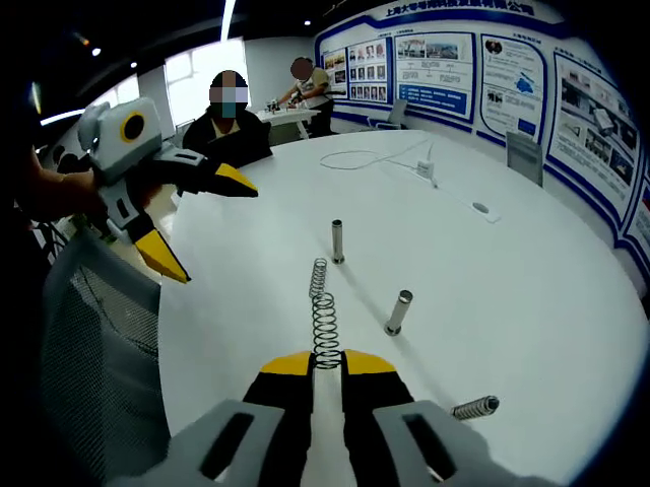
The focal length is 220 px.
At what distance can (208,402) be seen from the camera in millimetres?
141

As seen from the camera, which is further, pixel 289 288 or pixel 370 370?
pixel 289 288

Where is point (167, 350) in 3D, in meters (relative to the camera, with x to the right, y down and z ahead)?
(-0.189, 0.117, 0.176)

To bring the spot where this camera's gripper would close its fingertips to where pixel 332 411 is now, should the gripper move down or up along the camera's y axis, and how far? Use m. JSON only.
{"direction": "down", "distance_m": 0.073}

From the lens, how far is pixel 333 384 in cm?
16.2

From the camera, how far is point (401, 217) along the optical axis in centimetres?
34.2

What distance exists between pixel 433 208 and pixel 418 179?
0.137 m

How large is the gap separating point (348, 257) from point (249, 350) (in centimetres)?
16.8

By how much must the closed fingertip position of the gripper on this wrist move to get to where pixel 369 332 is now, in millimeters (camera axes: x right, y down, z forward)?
(36, 19, 73)

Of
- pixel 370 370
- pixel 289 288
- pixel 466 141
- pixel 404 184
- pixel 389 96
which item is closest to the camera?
pixel 370 370

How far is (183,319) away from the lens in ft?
0.690

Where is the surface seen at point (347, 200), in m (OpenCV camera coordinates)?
(0.035, -0.094, 0.390)

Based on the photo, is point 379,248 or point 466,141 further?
point 466,141

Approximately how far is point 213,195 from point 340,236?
386 millimetres

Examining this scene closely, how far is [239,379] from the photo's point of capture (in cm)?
16.2

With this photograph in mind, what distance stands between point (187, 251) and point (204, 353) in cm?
20.0

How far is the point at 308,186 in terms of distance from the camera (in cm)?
44.6

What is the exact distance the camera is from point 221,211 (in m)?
0.396

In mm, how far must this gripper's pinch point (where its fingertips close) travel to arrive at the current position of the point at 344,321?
86

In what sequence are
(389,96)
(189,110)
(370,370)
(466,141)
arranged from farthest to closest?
(189,110), (389,96), (466,141), (370,370)

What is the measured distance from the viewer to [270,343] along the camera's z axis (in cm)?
19.4

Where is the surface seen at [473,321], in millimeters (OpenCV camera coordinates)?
(163, 79, 191)

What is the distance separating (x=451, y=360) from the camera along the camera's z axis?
0.164 meters

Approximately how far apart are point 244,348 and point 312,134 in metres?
2.744

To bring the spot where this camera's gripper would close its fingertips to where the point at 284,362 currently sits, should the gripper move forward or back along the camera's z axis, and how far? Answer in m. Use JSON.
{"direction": "back", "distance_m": 0.040}

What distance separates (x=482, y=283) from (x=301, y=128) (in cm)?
227.4

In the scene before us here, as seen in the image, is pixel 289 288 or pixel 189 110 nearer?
pixel 289 288
